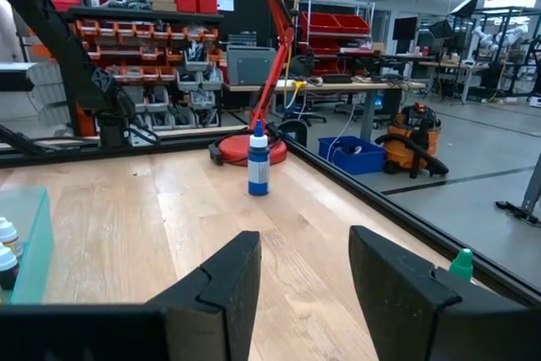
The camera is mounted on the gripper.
Q: Measuring the gap starting at the gripper and ending at the white cap @ (3,257), which direction would the ruler point, from the camera's view, left or right? Return JSON.
A: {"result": "left"}
Q: If the white cap @ (3,257) is the target, is a rightward correction in the camera view the wrong move? Return JSON.
A: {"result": "yes"}
